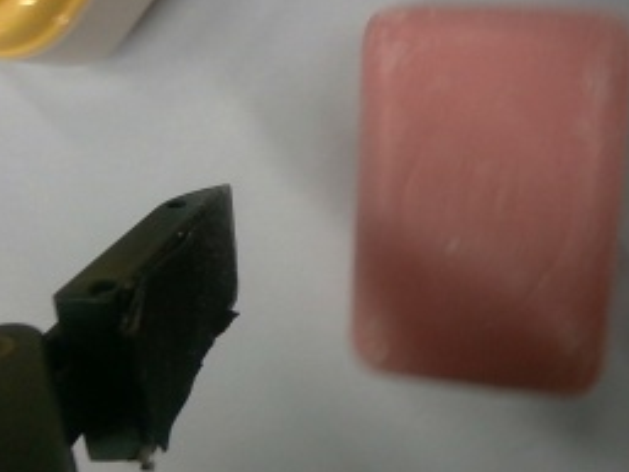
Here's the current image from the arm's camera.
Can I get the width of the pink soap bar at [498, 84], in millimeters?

50 millimeters.

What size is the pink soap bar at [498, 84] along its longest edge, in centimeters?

7.4 centimeters.

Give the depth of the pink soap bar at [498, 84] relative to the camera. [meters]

0.100 meters.

